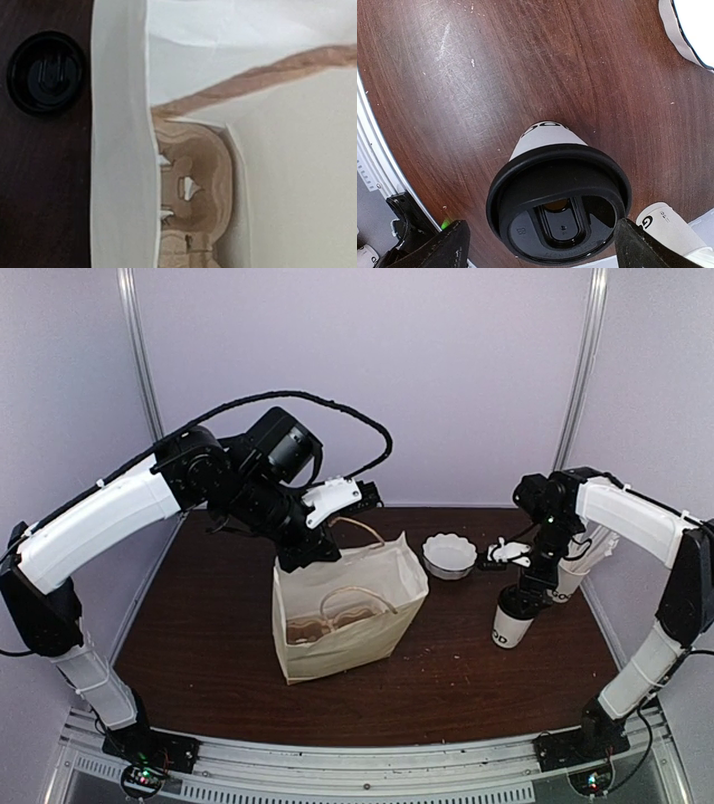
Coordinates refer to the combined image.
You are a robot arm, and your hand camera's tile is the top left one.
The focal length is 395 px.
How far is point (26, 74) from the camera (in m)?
0.41
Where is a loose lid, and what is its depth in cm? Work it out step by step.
Position in the image: (47, 72)
Edges: (45, 31), (45, 116)
Size in the image = 116 - 31 = 85 px
Physical size ≈ 8.8 cm
Depth = focal length * physical size / size in the image = 395 * 8.8 / 85 = 40.9 cm
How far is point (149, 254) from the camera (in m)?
0.09
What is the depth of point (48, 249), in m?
0.38
